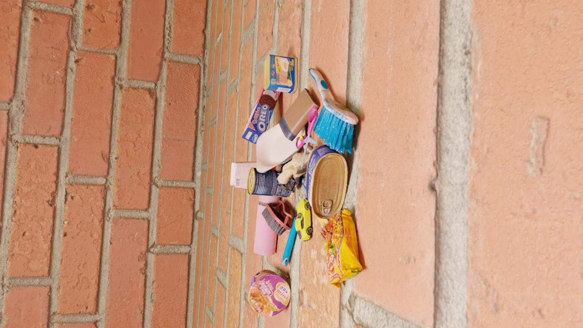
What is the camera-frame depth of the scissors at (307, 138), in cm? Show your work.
Edges: (315, 106), (301, 167)
Physical size across the view ~ 13.1 cm
Apparent size = sqrt((315 - 301)**2 + (167 - 106)**2) = 63 px
Focal length ~ 420 px
Depth = focal length * physical size / apparent size = 420 * 13.1 / 63 = 87.3 cm
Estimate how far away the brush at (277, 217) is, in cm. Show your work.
Edges: (267, 203), (285, 231)
Physical size across the view ~ 8.9 cm
Apparent size = sqrt((285 - 267)**2 + (231 - 203)**2) = 33 px
Depth = focal length * physical size / apparent size = 420 * 8.9 / 33 = 113.3 cm
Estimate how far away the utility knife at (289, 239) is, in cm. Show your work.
Edges: (296, 218), (283, 265)
Physical size across the view ~ 12.8 cm
Apparent size = sqrt((296 - 283)**2 + (265 - 218)**2) = 49 px
Depth = focal length * physical size / apparent size = 420 * 12.8 / 49 = 109.7 cm
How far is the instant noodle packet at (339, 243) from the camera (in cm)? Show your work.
Edges: (336, 213), (347, 279)
Physical size across the view ~ 12.9 cm
Apparent size = sqrt((347 - 336)**2 + (279 - 213)**2) = 67 px
Depth = focal length * physical size / apparent size = 420 * 12.9 / 67 = 80.9 cm
